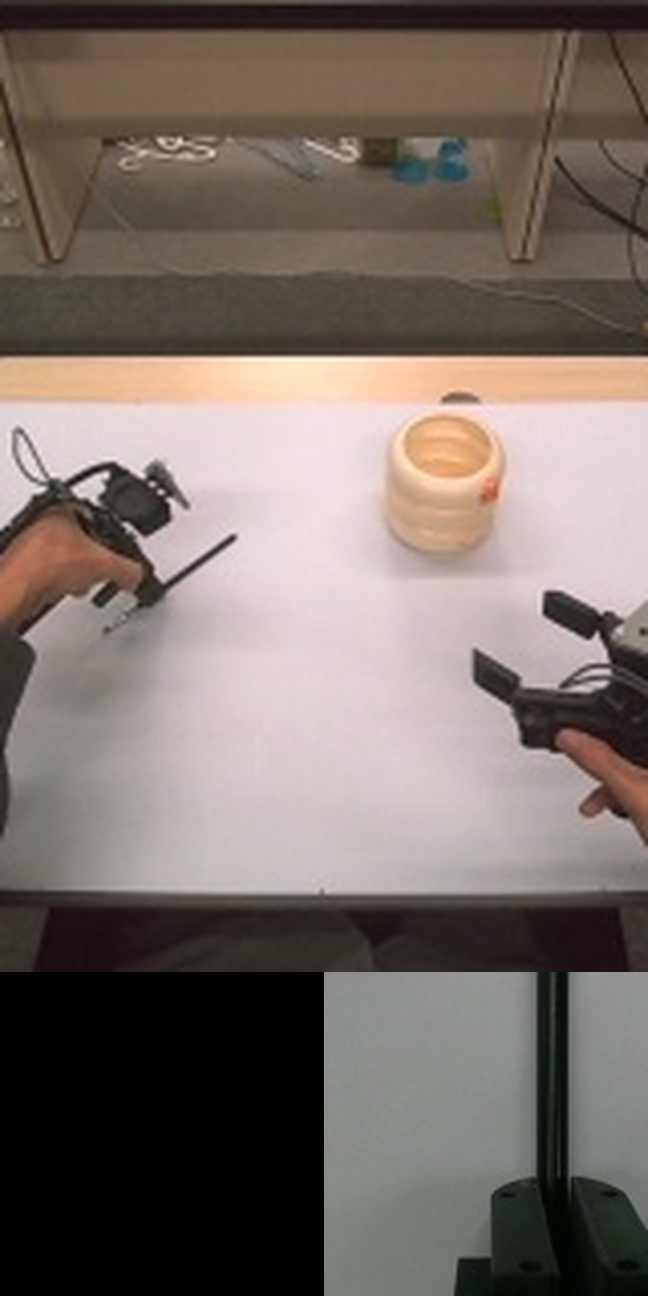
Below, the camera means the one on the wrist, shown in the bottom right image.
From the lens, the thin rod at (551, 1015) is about 11.0 centimetres away.
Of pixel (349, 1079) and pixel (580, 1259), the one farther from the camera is pixel (349, 1079).
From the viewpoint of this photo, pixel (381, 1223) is 11.1 centimetres away.
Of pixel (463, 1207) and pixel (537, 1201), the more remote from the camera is pixel (463, 1207).
